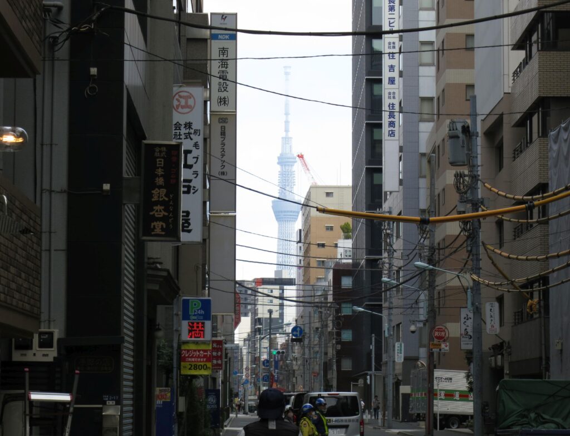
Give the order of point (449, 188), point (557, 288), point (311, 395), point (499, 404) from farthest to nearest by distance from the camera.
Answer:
point (449, 188) > point (557, 288) > point (311, 395) > point (499, 404)

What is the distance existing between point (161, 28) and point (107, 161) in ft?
28.3

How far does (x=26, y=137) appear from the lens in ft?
34.0

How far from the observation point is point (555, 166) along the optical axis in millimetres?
35688

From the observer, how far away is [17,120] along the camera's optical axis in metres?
15.0

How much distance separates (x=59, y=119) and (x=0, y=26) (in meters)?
5.51

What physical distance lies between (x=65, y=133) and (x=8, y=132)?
17.4ft

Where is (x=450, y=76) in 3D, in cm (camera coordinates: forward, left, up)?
(6406, -1119, 958)

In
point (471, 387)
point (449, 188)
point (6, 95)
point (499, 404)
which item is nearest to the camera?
point (6, 95)

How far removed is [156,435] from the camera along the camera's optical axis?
2308 cm

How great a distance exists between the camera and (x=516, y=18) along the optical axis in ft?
136

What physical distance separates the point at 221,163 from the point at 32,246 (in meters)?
29.1

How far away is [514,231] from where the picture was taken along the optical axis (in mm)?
43188

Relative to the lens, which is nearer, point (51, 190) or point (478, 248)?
point (51, 190)

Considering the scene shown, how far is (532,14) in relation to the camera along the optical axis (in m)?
38.7

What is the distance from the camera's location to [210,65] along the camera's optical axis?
40.6m

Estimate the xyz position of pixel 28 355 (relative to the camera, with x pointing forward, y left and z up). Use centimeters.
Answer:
(1370, 371, -199)

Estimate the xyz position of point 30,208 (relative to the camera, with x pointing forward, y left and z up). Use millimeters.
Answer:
(12180, 3265, 125)

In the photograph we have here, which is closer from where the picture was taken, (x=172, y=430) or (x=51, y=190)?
(x=51, y=190)

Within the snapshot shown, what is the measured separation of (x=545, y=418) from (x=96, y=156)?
1167 cm

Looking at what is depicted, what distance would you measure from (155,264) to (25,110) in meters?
6.88

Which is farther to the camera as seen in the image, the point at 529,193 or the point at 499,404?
the point at 529,193

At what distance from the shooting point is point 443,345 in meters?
38.0
